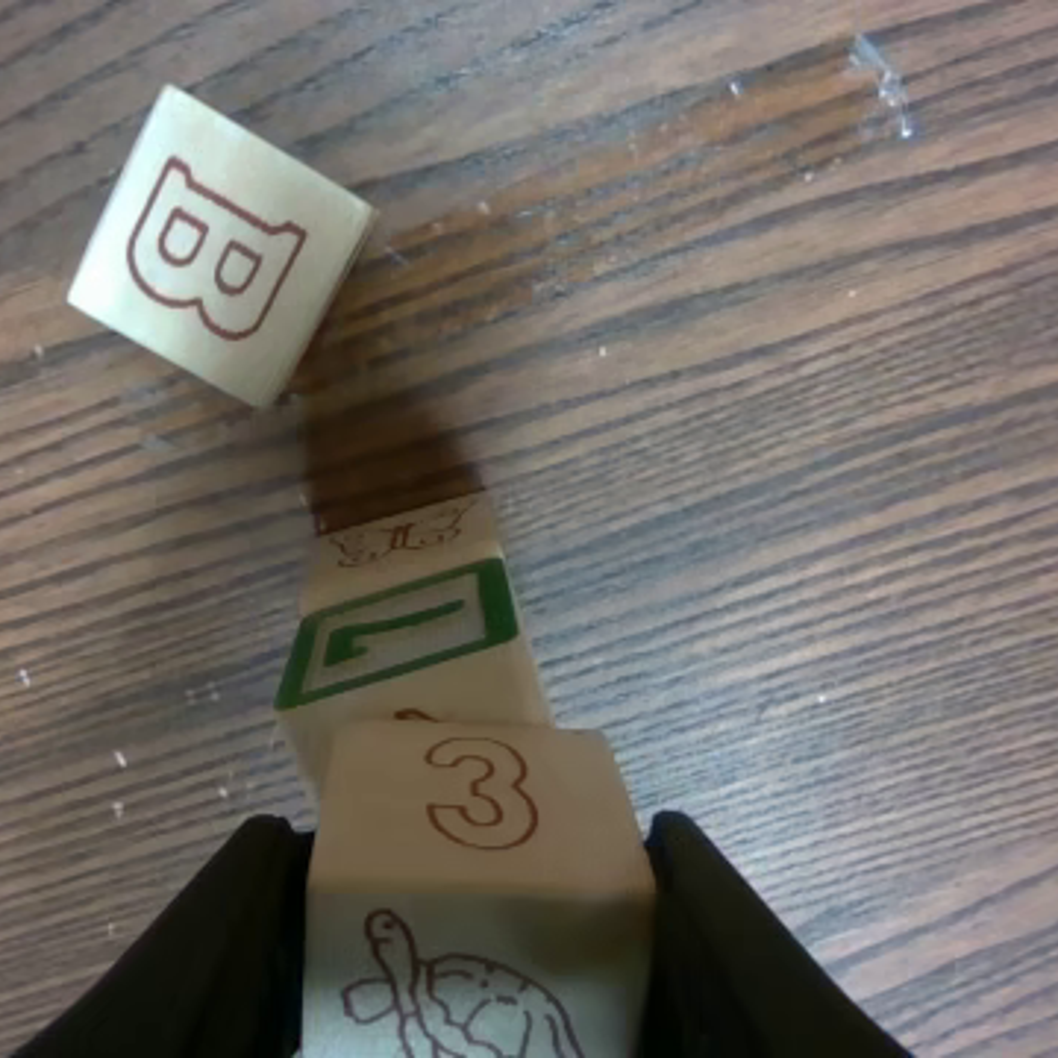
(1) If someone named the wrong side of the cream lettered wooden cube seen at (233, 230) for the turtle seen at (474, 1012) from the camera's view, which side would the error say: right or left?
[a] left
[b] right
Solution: a
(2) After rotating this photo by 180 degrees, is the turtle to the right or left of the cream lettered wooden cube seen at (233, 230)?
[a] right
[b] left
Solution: b
